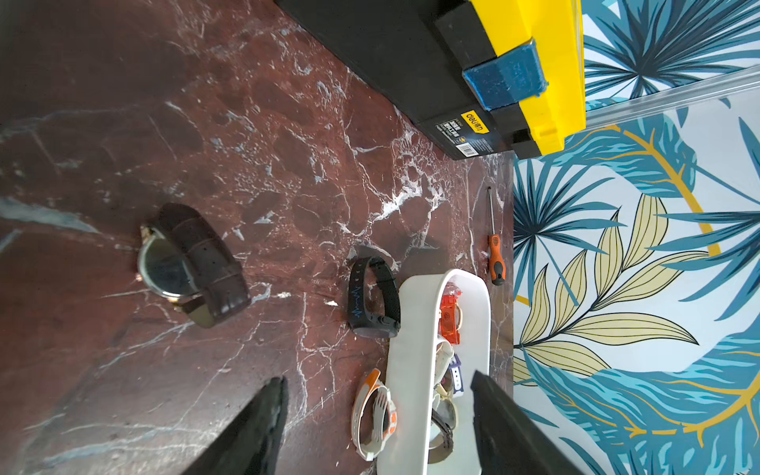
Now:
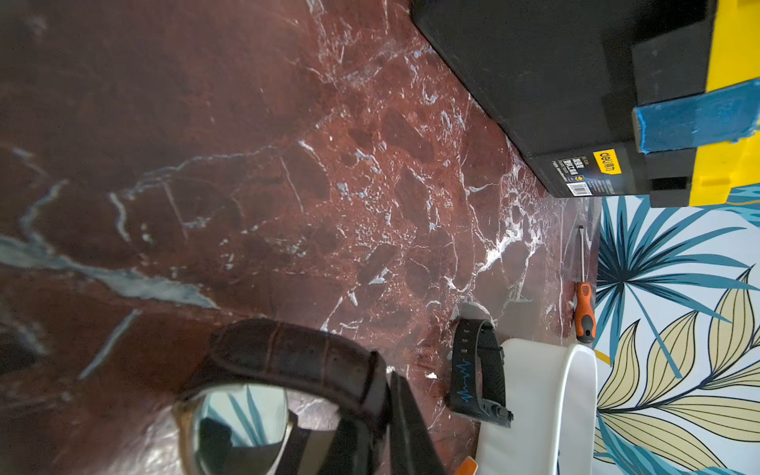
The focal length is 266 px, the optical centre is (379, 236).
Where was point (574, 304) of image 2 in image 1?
[487, 254]
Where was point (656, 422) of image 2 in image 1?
[563, 344]
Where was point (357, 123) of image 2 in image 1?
[226, 88]
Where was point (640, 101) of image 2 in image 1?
[462, 66]
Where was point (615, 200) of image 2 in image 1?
[525, 165]
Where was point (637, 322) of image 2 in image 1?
[546, 266]
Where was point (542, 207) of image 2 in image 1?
[442, 168]
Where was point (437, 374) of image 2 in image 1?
[338, 302]
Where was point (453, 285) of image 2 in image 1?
[347, 230]
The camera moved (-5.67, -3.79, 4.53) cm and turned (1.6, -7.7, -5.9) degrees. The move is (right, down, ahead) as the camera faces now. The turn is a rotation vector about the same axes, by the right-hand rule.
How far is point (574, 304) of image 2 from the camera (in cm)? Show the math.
Same point in image 1: (487, 254)
Lens distortion: small
With the camera's turn undone = (487, 254) rotated by (-1.6, 7.7, 5.9) degrees = (529, 277)
Disparity in x = 529 - 574 = -45 px
Pixels from centre = 529 - 379 = 150 px
Depth = (focal length · move right - pixels from centre · move ahead) / disparity = (266 · (-5.67) - 150 · 4.53) / (-45) = (-1508.22 - 679.5) / (-45) = -2187.72 / (-45) = 48.6 cm
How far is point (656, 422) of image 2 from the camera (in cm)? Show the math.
Same point in image 1: (563, 344)
Lens distortion: small, but non-square pixels can throw off triangulation
Depth ≈ 55.8 cm
